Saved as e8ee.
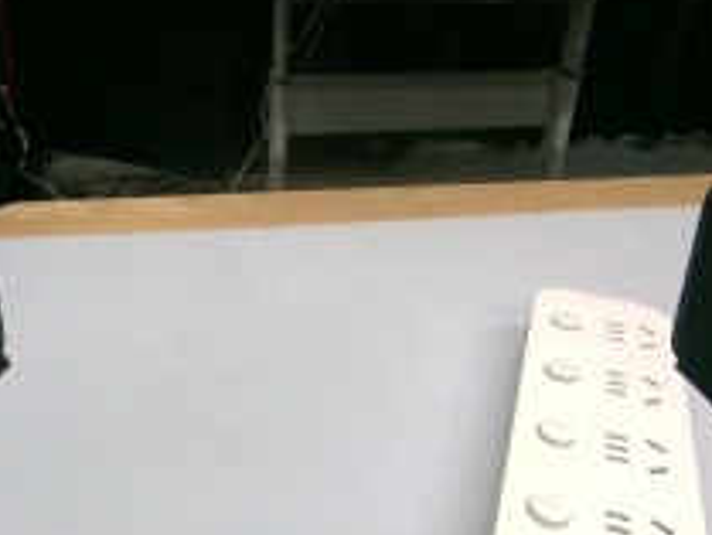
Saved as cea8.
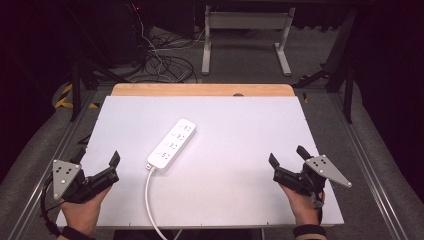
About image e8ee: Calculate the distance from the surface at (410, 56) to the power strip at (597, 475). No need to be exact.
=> 2.33 meters
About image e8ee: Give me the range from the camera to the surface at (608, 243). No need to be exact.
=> 0.53 meters
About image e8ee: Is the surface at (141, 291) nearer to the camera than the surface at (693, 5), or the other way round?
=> The surface at (141, 291)
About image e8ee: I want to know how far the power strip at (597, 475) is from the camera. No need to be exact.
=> 0.29 meters
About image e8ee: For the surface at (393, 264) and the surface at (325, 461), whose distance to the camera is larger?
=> The surface at (393, 264)
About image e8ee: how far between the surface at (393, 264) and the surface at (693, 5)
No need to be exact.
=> 2.60 meters
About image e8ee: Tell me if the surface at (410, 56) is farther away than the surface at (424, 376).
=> Yes
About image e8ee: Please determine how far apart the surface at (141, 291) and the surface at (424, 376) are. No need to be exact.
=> 0.17 meters
